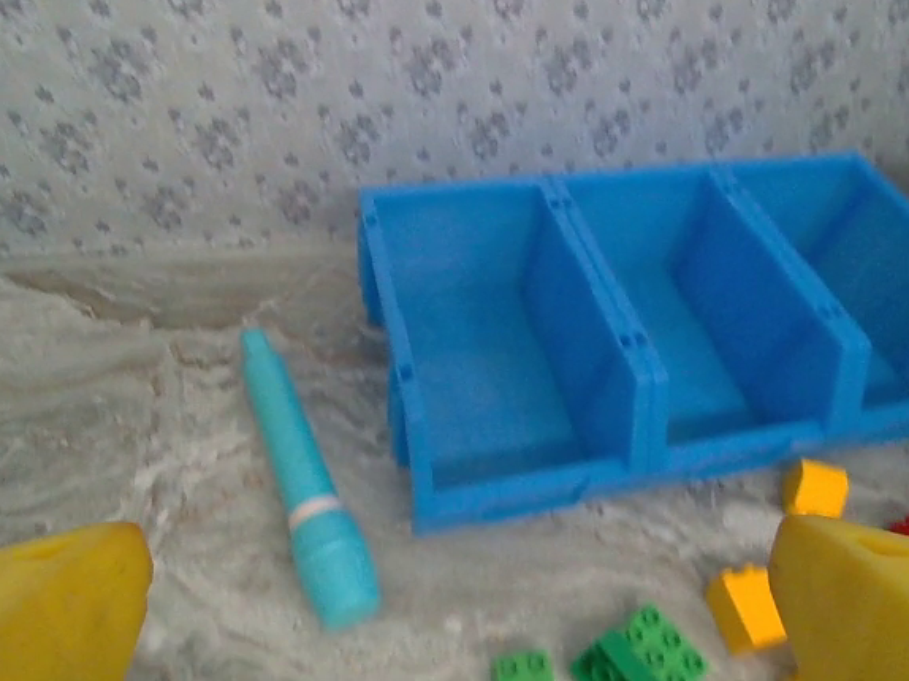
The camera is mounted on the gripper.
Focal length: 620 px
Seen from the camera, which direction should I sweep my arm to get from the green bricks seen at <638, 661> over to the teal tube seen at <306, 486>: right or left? left
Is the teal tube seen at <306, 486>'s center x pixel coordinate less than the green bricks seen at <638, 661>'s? yes
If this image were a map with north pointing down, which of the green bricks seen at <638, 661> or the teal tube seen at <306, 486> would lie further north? the green bricks
